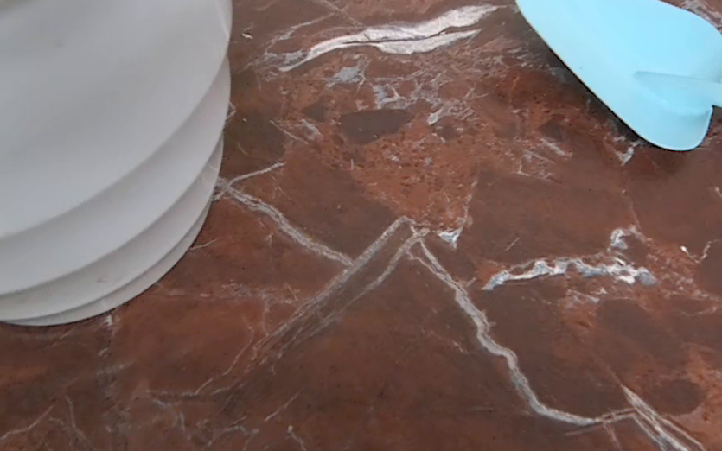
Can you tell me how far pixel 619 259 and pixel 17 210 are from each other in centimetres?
17.1

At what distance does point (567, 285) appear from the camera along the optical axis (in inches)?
7.37

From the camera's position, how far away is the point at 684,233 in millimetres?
198

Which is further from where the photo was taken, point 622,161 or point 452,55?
point 452,55

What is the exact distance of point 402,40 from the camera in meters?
0.24

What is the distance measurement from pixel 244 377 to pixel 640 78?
170 millimetres

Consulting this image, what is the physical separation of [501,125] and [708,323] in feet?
0.30

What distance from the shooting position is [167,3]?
100 millimetres

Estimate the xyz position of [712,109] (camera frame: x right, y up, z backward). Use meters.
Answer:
(0.132, 0.042, -0.217)

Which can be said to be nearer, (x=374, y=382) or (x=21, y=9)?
(x=21, y=9)

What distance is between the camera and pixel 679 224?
0.655ft

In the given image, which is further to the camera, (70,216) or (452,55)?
(452,55)

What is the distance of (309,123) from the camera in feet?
0.71

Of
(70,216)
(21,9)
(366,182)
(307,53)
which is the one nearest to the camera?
(21,9)

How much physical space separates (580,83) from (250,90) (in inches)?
5.17

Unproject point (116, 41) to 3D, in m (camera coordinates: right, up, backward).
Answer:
(-0.040, 0.029, -0.093)

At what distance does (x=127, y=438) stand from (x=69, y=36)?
0.364 ft

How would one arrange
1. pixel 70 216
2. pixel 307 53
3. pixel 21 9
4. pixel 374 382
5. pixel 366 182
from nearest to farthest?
pixel 21 9, pixel 70 216, pixel 374 382, pixel 366 182, pixel 307 53

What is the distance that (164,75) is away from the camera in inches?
4.41

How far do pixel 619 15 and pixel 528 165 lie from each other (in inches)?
2.75

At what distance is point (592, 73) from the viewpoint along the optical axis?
210 mm

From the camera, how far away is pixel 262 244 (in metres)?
0.19

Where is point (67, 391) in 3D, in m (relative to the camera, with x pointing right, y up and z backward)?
(-0.082, -0.043, -0.166)
